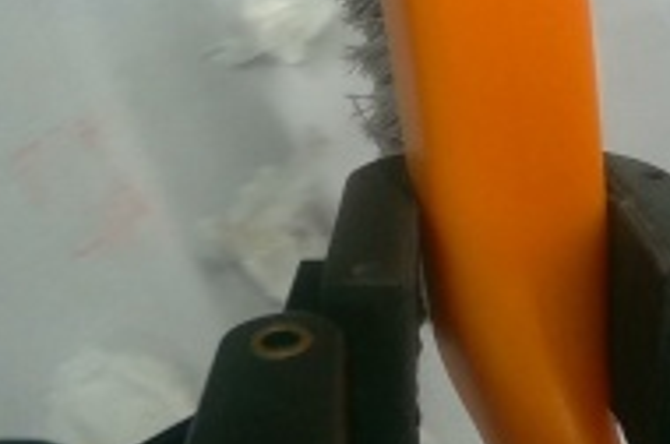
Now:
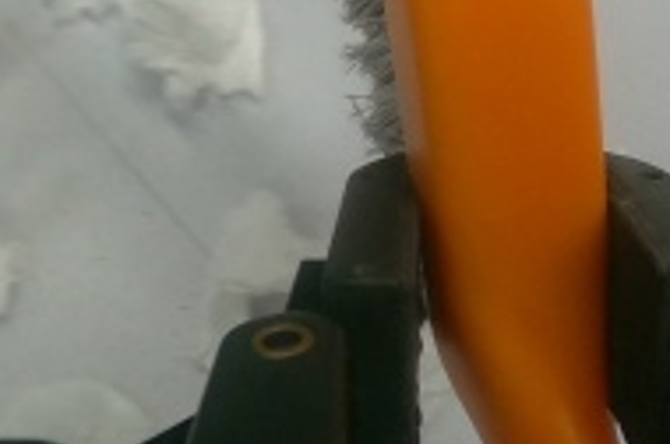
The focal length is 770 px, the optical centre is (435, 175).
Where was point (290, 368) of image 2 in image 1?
on the gripper
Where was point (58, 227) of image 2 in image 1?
hidden
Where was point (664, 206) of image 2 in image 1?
on the gripper
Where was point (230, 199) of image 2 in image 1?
hidden
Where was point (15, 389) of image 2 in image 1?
hidden
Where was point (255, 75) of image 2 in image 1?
hidden
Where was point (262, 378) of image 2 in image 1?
on the gripper
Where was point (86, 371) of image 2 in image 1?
hidden
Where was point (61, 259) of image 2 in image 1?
hidden
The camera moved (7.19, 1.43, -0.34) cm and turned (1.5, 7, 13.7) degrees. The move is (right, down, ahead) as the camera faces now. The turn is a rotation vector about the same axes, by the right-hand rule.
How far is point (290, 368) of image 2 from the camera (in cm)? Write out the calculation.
In image 1: it moves with the camera, so can't triangulate
Estimated depth ≈ 6.7 cm
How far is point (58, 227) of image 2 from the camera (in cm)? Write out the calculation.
In image 1: hidden, so can't triangulate
Estimated depth ≈ 23.0 cm
